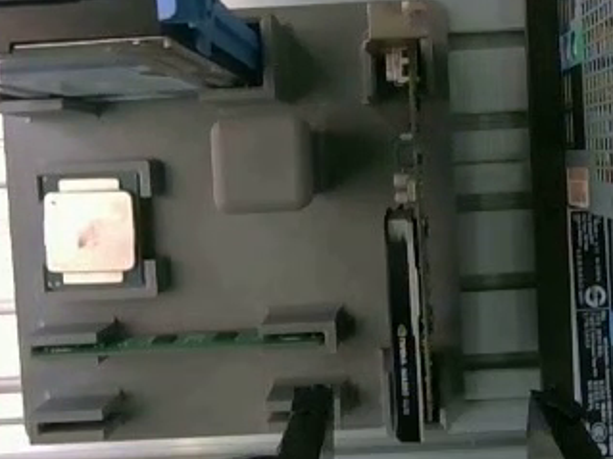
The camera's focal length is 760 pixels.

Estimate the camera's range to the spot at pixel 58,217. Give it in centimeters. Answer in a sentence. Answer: From the lens, the spot at pixel 58,217 is about 37.1 cm away.
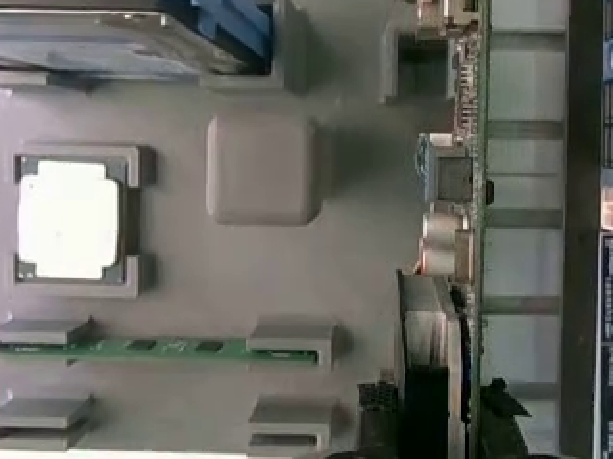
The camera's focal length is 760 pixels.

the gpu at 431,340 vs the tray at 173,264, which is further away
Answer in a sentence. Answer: Comparing the tray at 173,264 and the gpu at 431,340, the more distant object is the tray.
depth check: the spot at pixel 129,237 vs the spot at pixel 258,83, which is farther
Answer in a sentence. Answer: Of the spot at pixel 129,237 and the spot at pixel 258,83, the more remote from the camera is the spot at pixel 129,237.
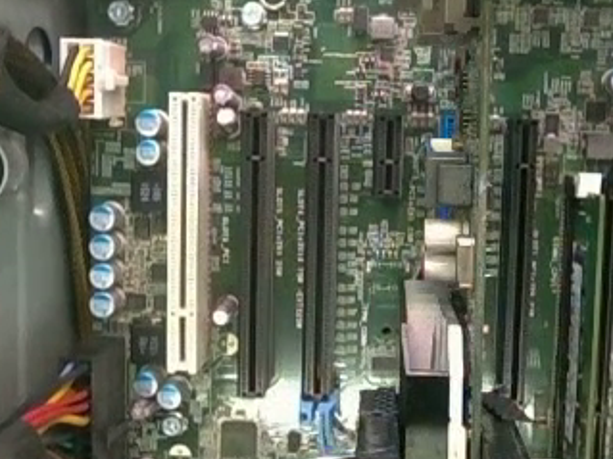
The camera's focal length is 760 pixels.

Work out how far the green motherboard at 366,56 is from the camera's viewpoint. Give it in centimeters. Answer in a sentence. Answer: The estimated depth of the green motherboard at 366,56 from the camera is 23.4 cm.
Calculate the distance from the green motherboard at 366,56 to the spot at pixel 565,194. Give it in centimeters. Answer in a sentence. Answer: The Euclidean distance from the green motherboard at 366,56 to the spot at pixel 565,194 measures 7.6 cm.
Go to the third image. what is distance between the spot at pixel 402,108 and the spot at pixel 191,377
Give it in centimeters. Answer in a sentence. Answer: The estimated distance from the spot at pixel 191,377 to the spot at pixel 402,108 is 11.0 cm.
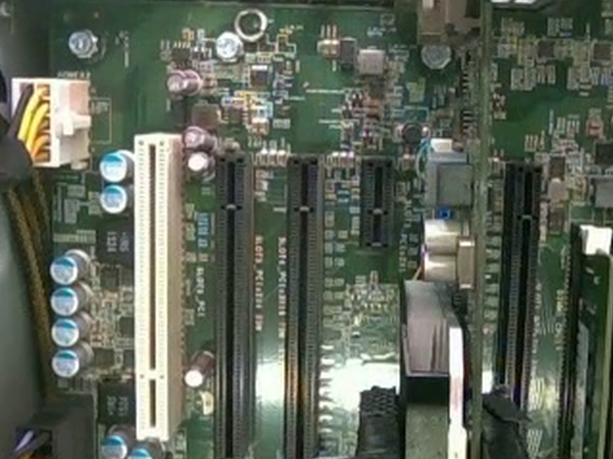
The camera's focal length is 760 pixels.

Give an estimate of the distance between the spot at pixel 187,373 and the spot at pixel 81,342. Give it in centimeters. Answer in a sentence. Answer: Between the spot at pixel 187,373 and the spot at pixel 81,342, the distance is 3.3 cm.
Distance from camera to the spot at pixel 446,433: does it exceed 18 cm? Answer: Nope
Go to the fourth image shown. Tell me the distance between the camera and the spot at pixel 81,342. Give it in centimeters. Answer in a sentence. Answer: The distance from the camera to the spot at pixel 81,342 comes out to 23.2 cm.
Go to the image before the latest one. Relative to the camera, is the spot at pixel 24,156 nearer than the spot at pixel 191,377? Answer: Yep
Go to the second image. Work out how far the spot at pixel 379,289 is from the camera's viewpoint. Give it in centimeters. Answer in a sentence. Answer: The distance from the camera to the spot at pixel 379,289 is 33.9 cm.
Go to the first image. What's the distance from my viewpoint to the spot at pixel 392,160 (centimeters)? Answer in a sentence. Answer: Along the camera's viewing axis, the spot at pixel 392,160 is 36.6 cm out.
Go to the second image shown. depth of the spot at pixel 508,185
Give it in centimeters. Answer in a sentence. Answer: The camera is separated from the spot at pixel 508,185 by 33.2 cm.
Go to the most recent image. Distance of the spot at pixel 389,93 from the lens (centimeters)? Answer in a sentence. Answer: The spot at pixel 389,93 lies at roughly 21.2 cm from the camera.
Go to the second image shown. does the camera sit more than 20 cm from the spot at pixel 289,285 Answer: Yep
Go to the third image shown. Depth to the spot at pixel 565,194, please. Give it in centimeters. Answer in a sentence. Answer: The spot at pixel 565,194 appears at a camera distance of 23.0 cm.
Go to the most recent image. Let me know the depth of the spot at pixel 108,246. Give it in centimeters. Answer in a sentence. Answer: The range from the camera to the spot at pixel 108,246 is 22.8 cm.
